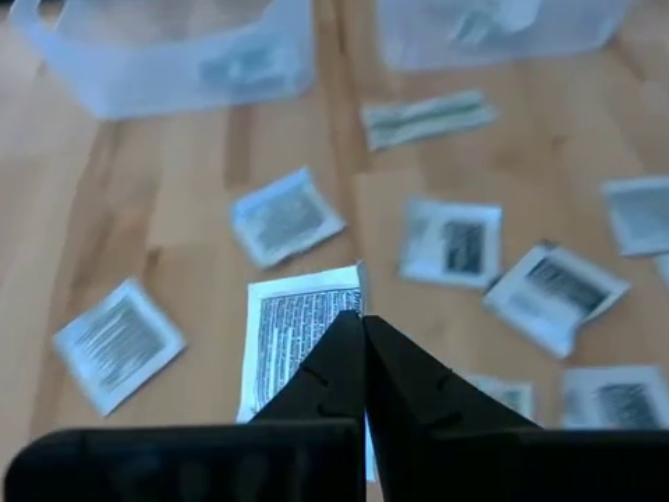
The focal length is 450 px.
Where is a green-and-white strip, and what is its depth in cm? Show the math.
Pixel: (400, 124)
Edges: (366, 130), (487, 105)
Size in pixels = sqrt((487 - 366)**2 + (130 - 105)**2) = 124 px
True size ~ 8.8 cm
Depth = focal length * true size / size in pixels = 450 * 8.8 / 124 = 31.9 cm
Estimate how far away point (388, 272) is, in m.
0.253
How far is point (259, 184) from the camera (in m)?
0.296
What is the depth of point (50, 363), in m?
0.240
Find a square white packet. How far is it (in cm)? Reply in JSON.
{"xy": [121, 340], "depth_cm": 24.2}
